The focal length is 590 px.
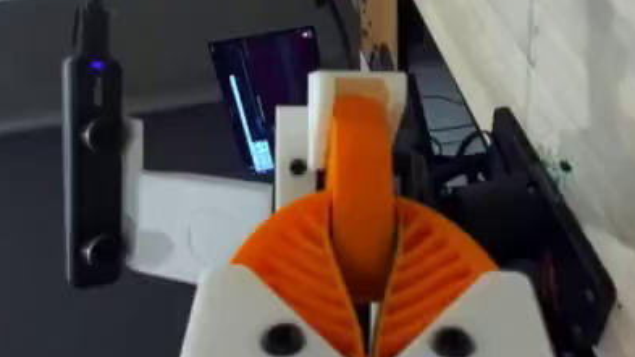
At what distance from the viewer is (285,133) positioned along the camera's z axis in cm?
27.3

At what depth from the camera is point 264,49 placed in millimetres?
2279

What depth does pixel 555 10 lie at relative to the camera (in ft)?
1.25

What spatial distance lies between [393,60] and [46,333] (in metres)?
1.86

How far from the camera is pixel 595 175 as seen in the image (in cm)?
36.0

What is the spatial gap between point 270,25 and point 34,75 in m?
1.45

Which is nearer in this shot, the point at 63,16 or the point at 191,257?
the point at 191,257

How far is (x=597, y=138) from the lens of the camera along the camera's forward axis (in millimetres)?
351

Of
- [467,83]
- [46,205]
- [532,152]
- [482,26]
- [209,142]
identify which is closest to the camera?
[532,152]

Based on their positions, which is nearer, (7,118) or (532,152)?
(532,152)

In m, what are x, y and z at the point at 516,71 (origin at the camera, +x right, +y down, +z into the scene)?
(0.160, -0.086, 0.467)

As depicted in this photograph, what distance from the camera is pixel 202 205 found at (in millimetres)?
311

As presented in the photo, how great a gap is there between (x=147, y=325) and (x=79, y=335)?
0.28 metres

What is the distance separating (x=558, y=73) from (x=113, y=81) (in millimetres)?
282

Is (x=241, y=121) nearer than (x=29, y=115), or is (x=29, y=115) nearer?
(x=241, y=121)

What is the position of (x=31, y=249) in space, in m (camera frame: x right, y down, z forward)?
(-1.360, 0.340, 2.906)

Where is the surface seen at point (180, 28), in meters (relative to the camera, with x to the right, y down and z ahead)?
(-0.910, -1.004, 4.004)

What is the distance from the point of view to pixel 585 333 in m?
0.38

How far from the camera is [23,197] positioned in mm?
3174

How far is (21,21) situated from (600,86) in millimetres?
3474

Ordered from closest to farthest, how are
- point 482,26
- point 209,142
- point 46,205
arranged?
point 482,26
point 46,205
point 209,142

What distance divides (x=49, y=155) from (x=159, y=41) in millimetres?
1082

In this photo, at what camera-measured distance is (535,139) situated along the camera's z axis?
0.45 meters
